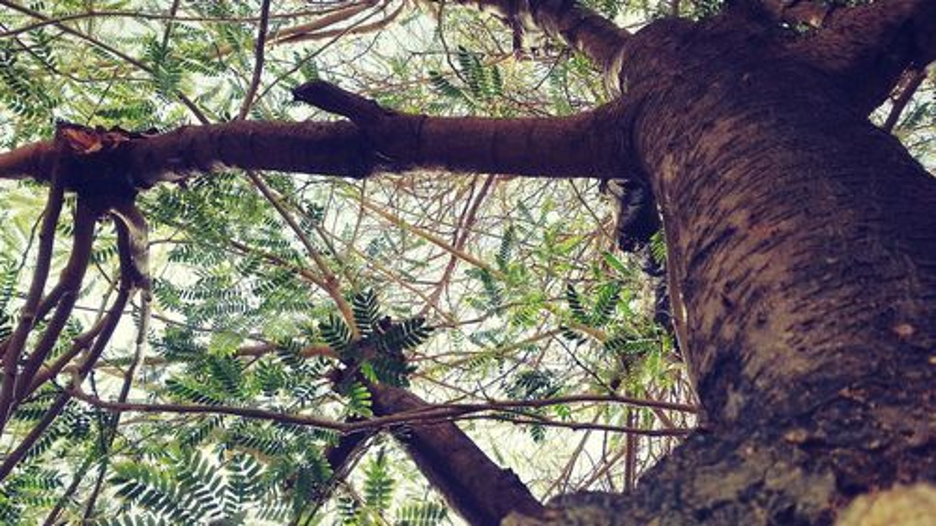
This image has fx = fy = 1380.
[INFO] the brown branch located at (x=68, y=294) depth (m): 2.40
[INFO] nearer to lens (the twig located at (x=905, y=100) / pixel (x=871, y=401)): pixel (x=871, y=401)
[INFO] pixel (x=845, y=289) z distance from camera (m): 1.72
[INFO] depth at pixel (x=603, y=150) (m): 2.42
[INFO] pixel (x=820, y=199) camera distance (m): 1.86
